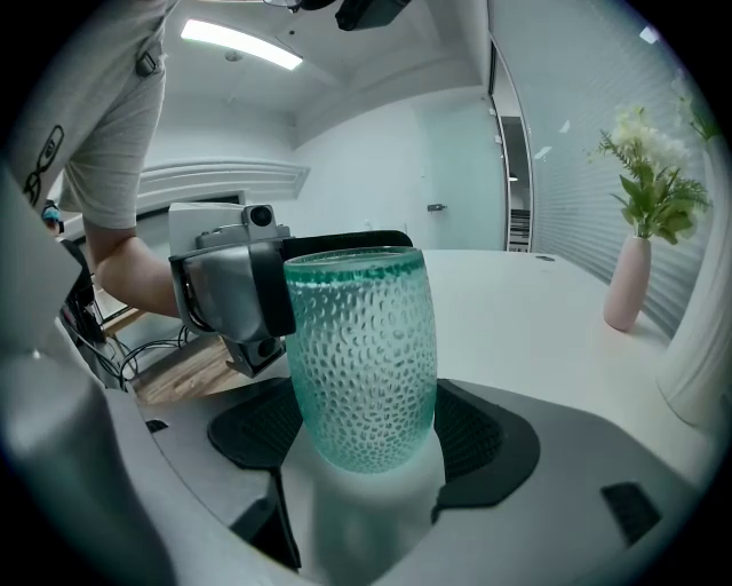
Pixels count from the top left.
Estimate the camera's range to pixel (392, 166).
Close to 1.82 m.
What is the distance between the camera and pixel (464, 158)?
Depth: 1.40 m.
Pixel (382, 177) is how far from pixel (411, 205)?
Straight line: 0.52 m.
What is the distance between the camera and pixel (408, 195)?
It's roughly 1.88 m from the lens.
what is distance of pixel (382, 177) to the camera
Pixel (382, 177) sits about 1.94 m away.
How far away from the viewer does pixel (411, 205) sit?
The camera is 1.93 m from pixel (411, 205).
